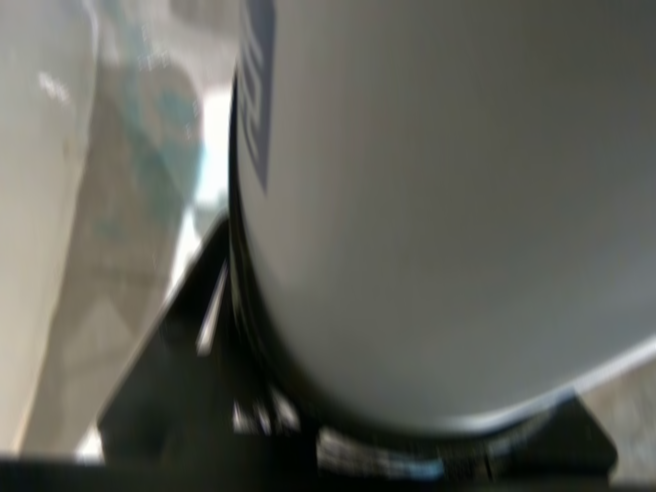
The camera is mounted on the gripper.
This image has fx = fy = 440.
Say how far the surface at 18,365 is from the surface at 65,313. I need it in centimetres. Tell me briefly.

Somewhere around 5.5cm.

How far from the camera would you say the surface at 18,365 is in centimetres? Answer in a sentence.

It's about 34.6cm away.

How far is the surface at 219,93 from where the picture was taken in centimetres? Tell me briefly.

Close to 41.2cm.

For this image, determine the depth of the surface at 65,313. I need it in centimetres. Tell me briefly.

Close to 36.6cm.

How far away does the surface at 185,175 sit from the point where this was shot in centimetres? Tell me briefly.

About 40.1cm from the camera.

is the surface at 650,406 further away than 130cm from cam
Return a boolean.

false

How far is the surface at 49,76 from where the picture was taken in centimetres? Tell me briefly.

About 35.2cm from the camera.

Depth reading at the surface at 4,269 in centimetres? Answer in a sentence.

That's 34.1cm.

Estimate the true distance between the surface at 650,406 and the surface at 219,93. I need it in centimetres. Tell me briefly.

Close to 60.5cm.

